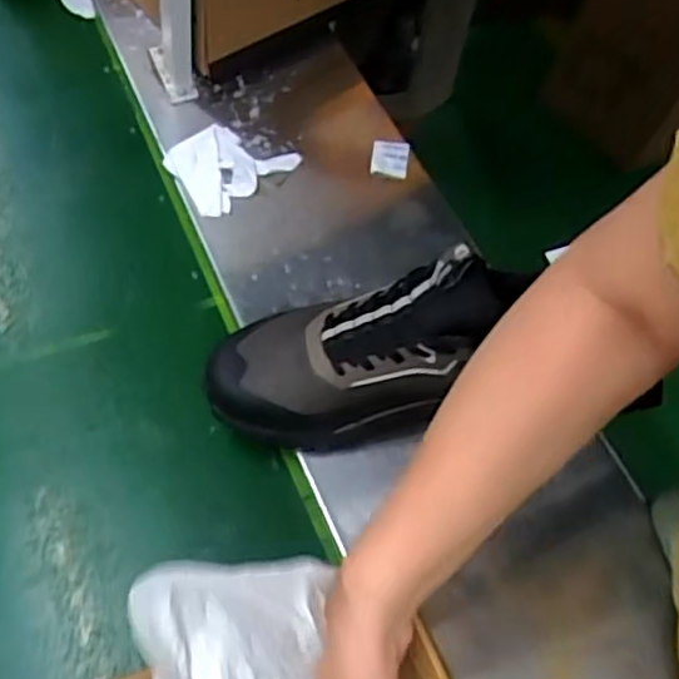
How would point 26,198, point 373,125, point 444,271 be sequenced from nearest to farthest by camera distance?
point 444,271
point 26,198
point 373,125

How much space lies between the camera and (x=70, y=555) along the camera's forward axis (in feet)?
1.86

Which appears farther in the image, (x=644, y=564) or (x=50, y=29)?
(x=50, y=29)

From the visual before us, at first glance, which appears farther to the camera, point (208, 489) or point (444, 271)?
point (208, 489)

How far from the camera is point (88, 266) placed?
2.279 feet

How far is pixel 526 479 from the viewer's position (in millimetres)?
422

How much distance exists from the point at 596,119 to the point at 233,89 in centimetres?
104.8

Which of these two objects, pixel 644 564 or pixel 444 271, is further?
pixel 644 564

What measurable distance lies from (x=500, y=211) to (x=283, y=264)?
3.432 feet

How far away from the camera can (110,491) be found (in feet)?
1.96

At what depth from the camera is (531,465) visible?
1.377ft

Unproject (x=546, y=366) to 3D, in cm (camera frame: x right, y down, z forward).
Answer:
(9.8, 1.3, 40.3)

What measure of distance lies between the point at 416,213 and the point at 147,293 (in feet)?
0.86

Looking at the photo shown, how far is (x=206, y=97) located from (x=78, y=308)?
27.4 centimetres

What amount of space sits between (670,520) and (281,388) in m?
0.29

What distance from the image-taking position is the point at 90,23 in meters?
0.84

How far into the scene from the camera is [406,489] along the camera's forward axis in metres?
0.42

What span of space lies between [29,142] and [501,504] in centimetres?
60.3

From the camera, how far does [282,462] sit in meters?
0.63

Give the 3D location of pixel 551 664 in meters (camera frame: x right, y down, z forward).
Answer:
(0.141, 0.226, 0.571)

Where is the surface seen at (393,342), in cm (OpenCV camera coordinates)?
(3.4, 0.2, 55.0)

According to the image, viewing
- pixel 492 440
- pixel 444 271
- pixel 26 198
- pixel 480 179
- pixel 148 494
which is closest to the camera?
pixel 492 440

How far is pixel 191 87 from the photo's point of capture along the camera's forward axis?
0.78 m
